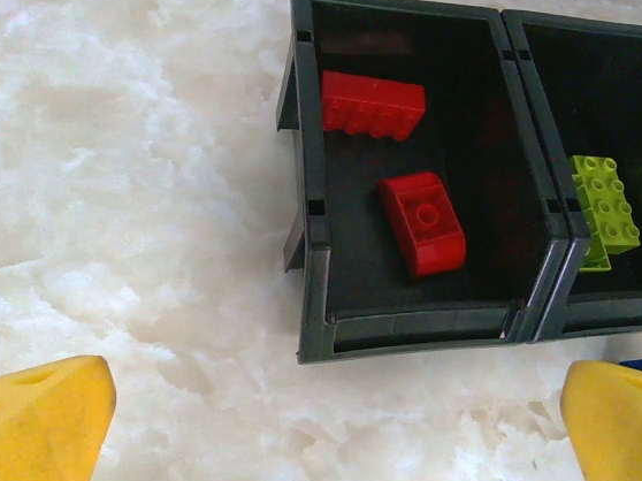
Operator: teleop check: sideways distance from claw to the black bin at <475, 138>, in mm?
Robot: Right by 81 millimetres
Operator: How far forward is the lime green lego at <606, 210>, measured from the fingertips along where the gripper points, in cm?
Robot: About 19.1 centimetres
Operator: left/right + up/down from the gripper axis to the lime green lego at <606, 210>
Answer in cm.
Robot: Right by 17.2 centimetres and down by 5.0 centimetres
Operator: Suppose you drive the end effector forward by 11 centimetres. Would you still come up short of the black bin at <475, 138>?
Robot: Yes
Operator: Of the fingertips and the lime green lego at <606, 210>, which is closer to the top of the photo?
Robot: The lime green lego at <606, 210>
